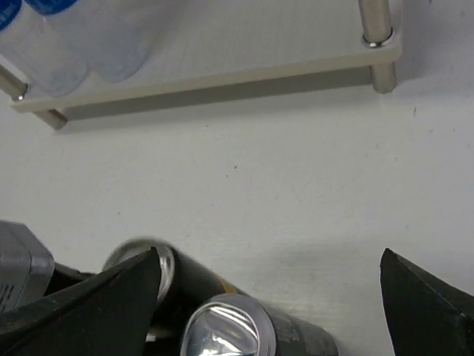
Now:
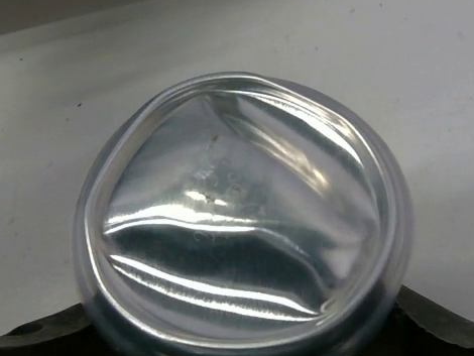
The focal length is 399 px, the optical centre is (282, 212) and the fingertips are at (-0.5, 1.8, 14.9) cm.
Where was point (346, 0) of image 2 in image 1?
[429, 121]
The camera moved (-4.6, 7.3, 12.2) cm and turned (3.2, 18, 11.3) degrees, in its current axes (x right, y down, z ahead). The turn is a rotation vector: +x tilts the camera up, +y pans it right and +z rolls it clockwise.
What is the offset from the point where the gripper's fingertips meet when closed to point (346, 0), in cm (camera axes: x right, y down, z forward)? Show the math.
In image 1: (429, 121)
Lens distortion: small
Corrected for the turn = (429, 121) rotated by (-3.2, -18, -11.3) degrees = (281, 135)
Shift in y = 135 - 0 = 135 px
Pixels from centre = 135 - 212 = -77 px
Depth = (focal length × move down - pixels from centre × move ahead) / shift = (399 × 7.3 - (-77) × 12.2) / 135 = (2912.7 - (-939.4)) / 135 = 3852.1 / 135 = 28.5 cm
Right of the camera ≈ 4.6 cm
Down from the camera ≈ -15.4 cm
From the fingertips = (right, down, depth) - fingertips = (4.6, -15.4, 28.5) - (-0.5, 1.8, 14.9) = (5.1, -17.2, 13.6) cm
Would closing now pinch that exact spot? no
